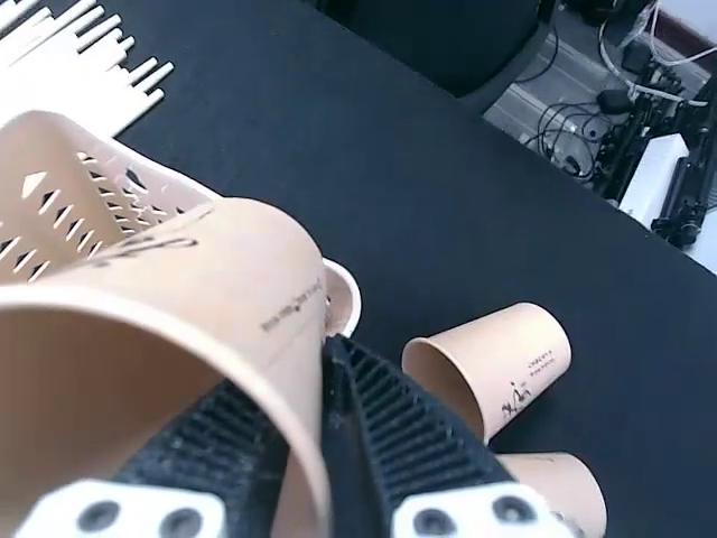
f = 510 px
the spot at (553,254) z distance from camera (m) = 0.39
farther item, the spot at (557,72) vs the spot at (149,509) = spot at (557,72)
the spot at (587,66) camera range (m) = 1.19
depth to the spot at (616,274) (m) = 0.39
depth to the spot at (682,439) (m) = 0.37
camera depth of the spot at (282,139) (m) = 0.37
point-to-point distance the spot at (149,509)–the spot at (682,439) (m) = 0.41
